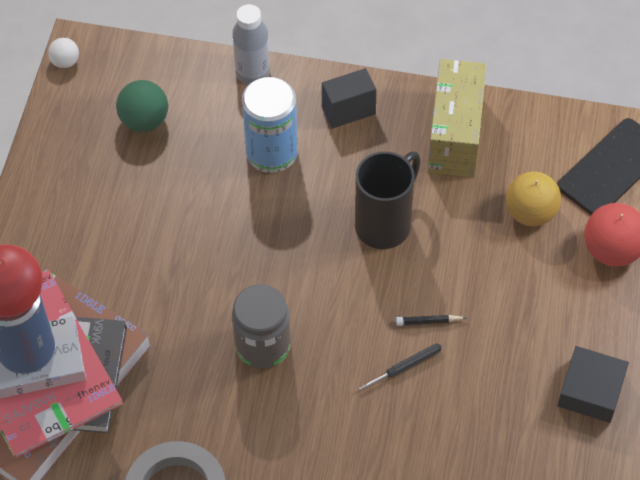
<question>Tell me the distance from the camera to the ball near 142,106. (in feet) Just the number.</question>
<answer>6.9</answer>
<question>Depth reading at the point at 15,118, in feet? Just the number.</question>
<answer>10.4</answer>
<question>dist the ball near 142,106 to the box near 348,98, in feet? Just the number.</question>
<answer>0.9</answer>
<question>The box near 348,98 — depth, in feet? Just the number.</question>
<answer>7.0</answer>
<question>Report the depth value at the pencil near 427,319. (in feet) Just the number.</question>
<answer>6.6</answer>
